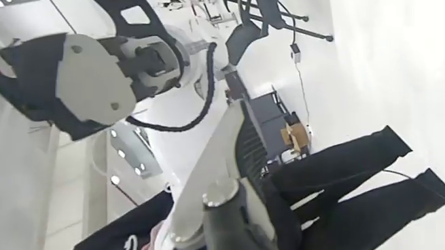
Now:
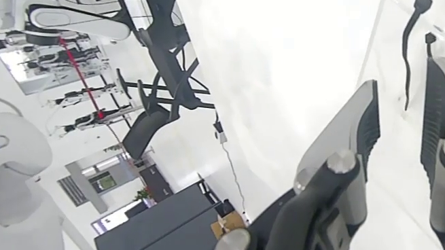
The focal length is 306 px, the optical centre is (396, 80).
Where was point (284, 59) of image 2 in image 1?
[435, 8]
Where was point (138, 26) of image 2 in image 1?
out of view
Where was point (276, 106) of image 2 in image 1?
[409, 47]
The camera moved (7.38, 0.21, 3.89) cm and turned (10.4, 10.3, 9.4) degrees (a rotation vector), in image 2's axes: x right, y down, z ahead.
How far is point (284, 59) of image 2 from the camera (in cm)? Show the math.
In image 1: (435, 8)
Lens distortion: small
Corrected for the turn = (435, 8) rotated by (-10.4, -10.3, -9.4) degrees = (372, 64)
Shift in x = 372 - 284 = 88 px
Pixels from centre = 372 - 396 = -24 px
Depth = (focal length * move right - pixels from centre * move ahead) / shift = (306 * 7.38 - (-24) * 3.89) / 88 = (2258.28 - (-93.36)) / 88 = 2351.64 / 88 = 26.7 cm
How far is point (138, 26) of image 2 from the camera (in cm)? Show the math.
In image 1: out of view, so can't triangulate
Depth ~ 224.3 cm
